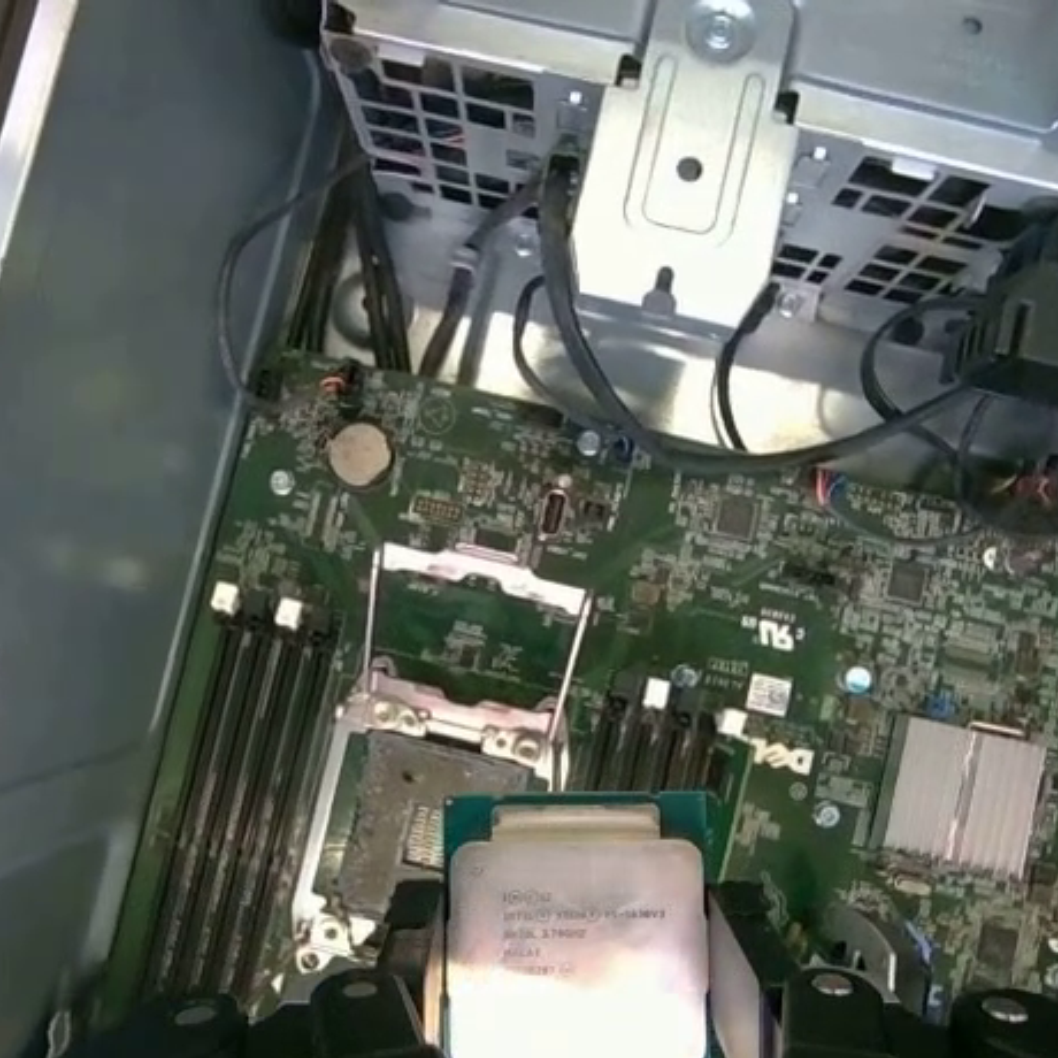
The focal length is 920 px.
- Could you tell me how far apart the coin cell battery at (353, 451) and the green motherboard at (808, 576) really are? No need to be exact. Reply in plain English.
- Estimated: 150 mm.
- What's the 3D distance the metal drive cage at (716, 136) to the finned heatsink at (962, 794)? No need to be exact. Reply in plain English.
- Somewhere around 204 mm.
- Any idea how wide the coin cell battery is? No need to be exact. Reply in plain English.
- 20 mm
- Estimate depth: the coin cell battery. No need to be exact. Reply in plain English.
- Estimated at 292 mm.
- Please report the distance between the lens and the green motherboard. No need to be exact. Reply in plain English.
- About 291 mm.
